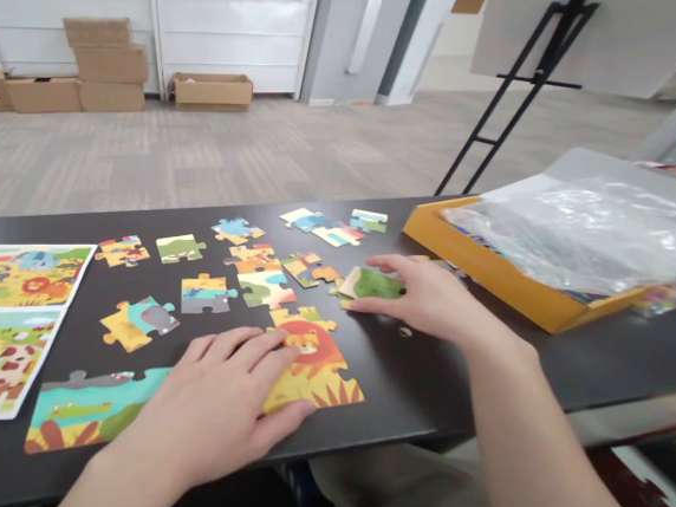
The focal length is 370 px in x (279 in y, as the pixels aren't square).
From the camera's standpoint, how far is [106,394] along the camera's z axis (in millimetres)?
285

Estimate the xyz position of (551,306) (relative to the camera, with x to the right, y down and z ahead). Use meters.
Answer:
(0.199, 0.062, 0.450)

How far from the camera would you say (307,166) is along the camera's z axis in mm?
1933

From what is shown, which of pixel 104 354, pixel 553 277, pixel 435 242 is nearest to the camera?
pixel 104 354

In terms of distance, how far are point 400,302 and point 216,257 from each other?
216 mm

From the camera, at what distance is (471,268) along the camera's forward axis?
521mm

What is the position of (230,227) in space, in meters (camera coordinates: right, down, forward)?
(-0.149, -0.045, 0.496)

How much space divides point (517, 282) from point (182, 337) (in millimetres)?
365

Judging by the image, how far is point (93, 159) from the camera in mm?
1609

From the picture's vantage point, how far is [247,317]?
0.385 meters

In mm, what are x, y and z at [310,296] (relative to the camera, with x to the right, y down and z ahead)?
(-34, 62, 427)

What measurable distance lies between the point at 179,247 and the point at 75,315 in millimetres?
155

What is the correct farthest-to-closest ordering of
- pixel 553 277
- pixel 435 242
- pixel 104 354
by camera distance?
1. pixel 435 242
2. pixel 553 277
3. pixel 104 354

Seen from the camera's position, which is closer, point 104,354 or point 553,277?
point 104,354

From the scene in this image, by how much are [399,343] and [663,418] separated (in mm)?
590

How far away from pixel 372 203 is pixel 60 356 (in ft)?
5.287

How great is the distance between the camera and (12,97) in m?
1.785

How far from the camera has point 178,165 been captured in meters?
1.691

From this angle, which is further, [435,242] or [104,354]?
[435,242]

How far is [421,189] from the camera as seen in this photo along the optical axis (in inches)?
76.92

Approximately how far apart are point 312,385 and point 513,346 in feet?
0.521

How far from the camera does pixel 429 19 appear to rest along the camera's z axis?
2580 mm

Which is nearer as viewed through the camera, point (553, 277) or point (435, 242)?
point (553, 277)
